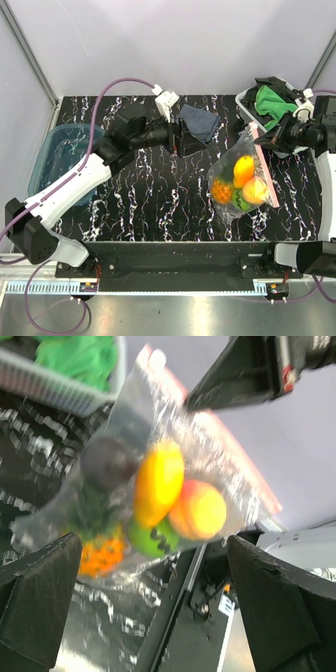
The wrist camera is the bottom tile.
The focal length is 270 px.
Is the bag @ <214, 448> right of the gripper or left of it?
Right
What's the approach-axis offset to the bag @ <214, 448> from the fingertips?
149 mm
